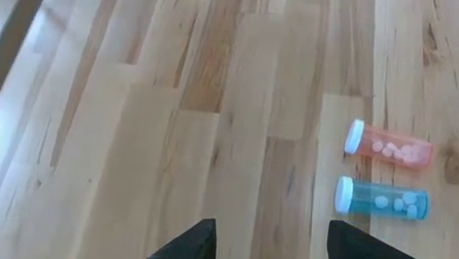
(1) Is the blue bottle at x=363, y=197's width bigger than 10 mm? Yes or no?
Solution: Yes
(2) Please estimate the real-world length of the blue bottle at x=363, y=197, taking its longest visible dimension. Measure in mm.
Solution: It's about 66 mm long.
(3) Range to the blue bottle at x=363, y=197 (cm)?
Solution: I'd say 24.6 cm.
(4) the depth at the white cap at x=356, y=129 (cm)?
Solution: Roughly 26.0 cm.
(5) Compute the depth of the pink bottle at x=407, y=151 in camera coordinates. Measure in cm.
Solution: It's about 26.3 cm away.
